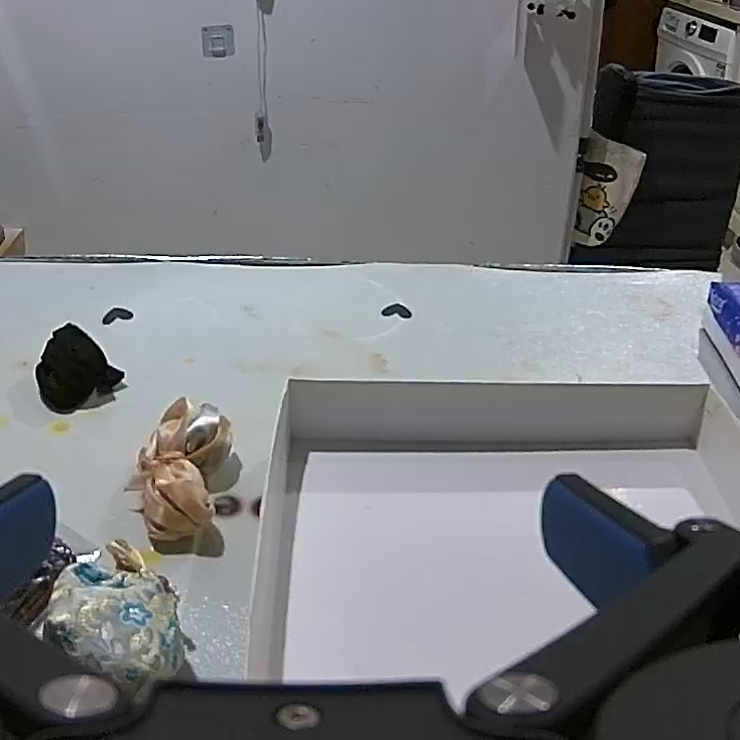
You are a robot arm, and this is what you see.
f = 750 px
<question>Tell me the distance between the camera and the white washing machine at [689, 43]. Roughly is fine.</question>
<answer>2710 mm.</answer>
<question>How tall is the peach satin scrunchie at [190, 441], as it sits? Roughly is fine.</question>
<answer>39 mm.</answer>
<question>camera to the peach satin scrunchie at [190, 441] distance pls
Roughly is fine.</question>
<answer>477 mm.</answer>
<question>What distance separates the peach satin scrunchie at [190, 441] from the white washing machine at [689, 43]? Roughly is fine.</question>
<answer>3018 mm.</answer>
